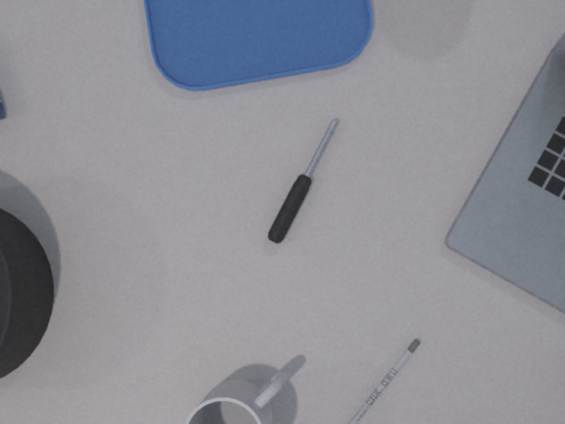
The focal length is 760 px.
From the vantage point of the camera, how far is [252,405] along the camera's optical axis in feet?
2.238

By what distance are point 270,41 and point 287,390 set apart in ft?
1.178

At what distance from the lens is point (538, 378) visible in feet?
2.478

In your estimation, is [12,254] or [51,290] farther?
[51,290]

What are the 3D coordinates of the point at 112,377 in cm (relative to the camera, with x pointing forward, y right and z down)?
(77.8, -17.4, 17.0)

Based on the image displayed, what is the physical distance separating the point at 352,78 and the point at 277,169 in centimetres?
12.2

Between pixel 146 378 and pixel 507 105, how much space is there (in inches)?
18.15

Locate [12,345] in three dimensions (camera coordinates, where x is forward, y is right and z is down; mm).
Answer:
(703, -249, 124)

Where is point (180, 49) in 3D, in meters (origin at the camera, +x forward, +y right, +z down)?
(0.793, -0.106, -0.170)

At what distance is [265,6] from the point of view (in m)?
0.791

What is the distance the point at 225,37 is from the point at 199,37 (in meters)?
0.028

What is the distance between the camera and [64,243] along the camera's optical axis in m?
0.790

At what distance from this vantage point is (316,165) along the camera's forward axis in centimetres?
78.1

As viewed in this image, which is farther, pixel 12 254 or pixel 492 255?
pixel 492 255

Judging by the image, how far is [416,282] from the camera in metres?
0.768

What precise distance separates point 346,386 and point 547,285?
223mm

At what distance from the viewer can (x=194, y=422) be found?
71.6 centimetres

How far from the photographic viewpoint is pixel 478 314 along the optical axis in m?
0.763

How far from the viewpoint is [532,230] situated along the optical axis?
75.3cm

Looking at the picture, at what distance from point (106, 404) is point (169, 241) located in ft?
0.584
